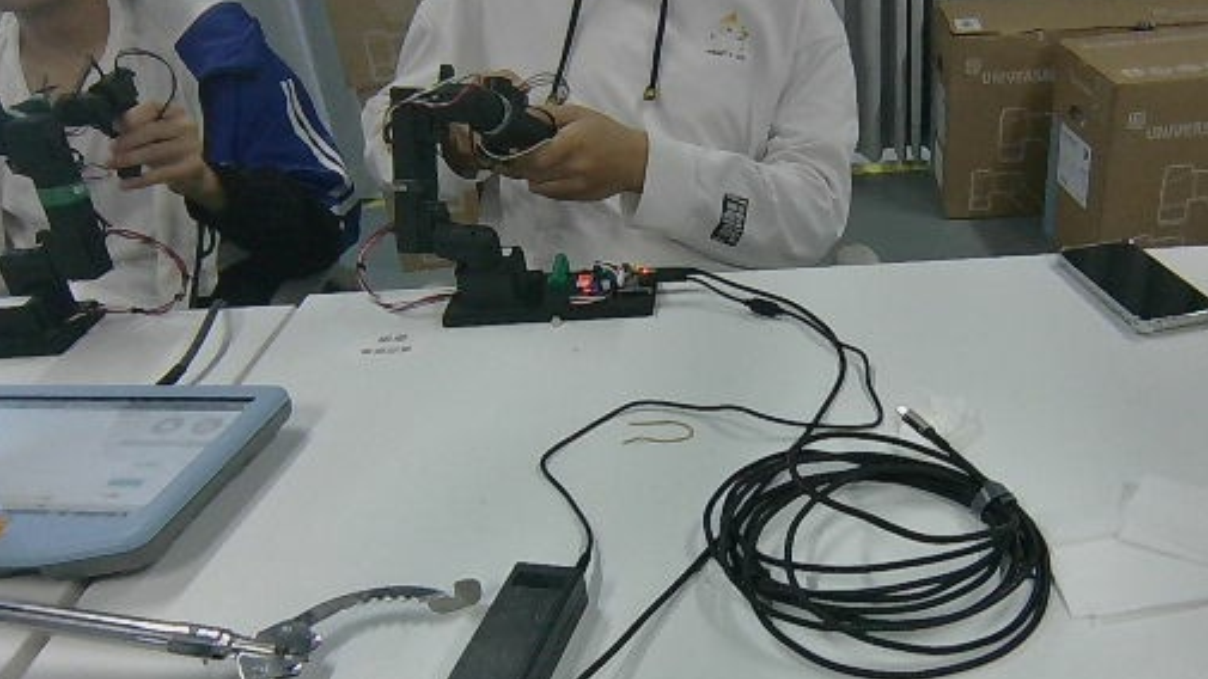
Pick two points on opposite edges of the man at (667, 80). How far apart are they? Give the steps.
Real size ≈ 55.6 cm
Edges: (398, 80), (852, 80)
Size in pixels = 852 − 398 = 454 px
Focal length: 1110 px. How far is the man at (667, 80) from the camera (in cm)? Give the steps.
Depth = focal length × real size ÷ size in pixels = 1110 × 55.6 ÷ 454 = 135.9 cm
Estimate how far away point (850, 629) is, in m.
0.672
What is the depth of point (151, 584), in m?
0.754
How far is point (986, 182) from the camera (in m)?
2.926
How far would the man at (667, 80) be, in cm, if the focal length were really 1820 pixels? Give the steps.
Depth = focal length × real size ÷ size in pixels = 1820 × 55.6 ÷ 454 = 222.9 cm
